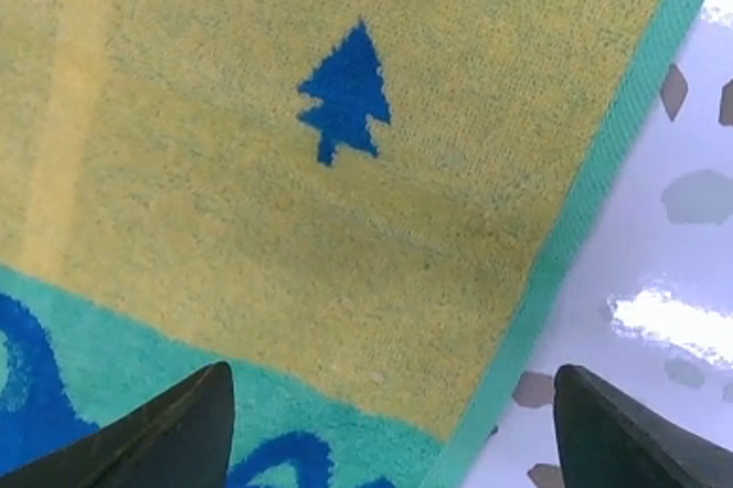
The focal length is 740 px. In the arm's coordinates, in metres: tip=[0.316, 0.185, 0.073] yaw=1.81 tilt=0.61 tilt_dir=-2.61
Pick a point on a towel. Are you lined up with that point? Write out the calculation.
Towel: at (147, 104)
Spot straight below the gripper: (438, 293)
Error right in the image ≈ -0.081 m
Error up in the image ≈ 0.051 m
Image right, in the arm's axes = (cos(yaw), sin(yaw)) = (cos(1.81), sin(1.81)) = (-0.237, 0.972)
Image up, in the arm's axes = (-sin(yaw), cos(yaw)) = (-0.972, -0.237)
Move = error right · image right + error up · image up = -0.081 · (-0.237, 0.972) + 0.051 · (-0.972, -0.237) = (-0.030, -0.091) m
New position = tip + move = (0.316, 0.185) + (-0.030, -0.091) = (0.286, 0.094) m
Distance to move = √((-0.030)² + (-0.091)²) = 0.096 m
Lined up (within 0.02 m)? 0.096 ≥ 0.02, so no
